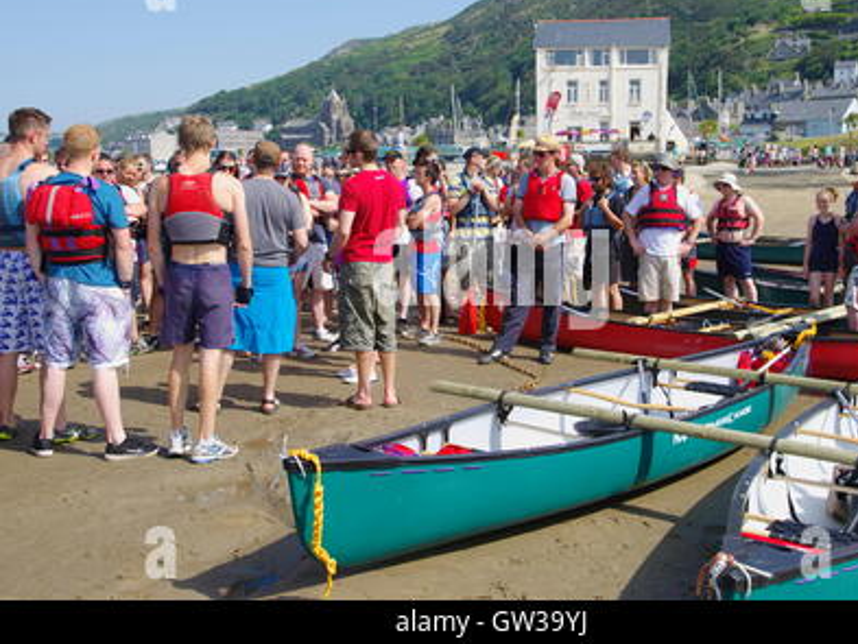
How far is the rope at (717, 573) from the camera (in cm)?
351.9
